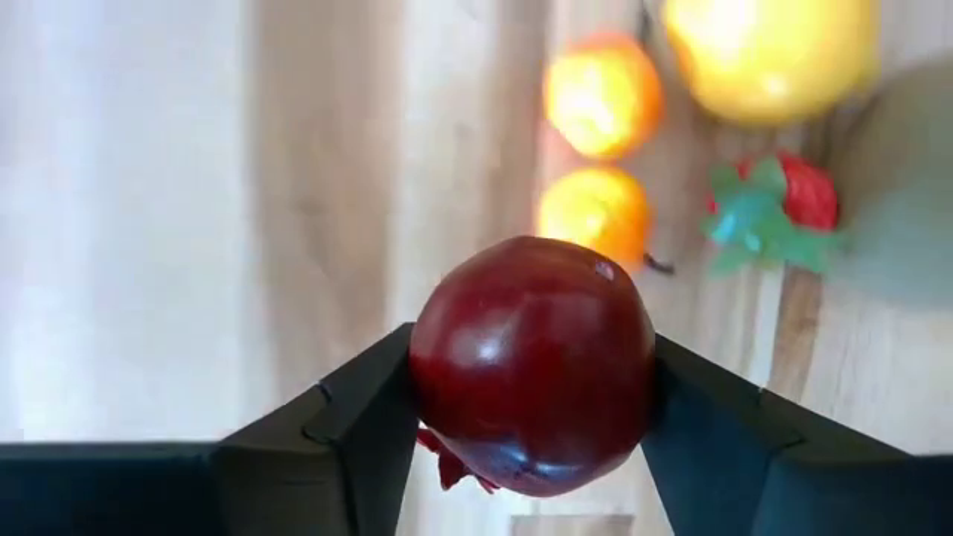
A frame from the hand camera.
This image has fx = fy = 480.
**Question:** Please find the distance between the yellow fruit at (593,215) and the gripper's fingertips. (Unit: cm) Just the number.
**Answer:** 4.3

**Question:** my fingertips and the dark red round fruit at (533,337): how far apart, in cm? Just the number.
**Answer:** 3.1

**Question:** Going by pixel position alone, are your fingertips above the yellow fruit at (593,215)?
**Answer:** no

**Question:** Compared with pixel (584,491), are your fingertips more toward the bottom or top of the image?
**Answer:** top

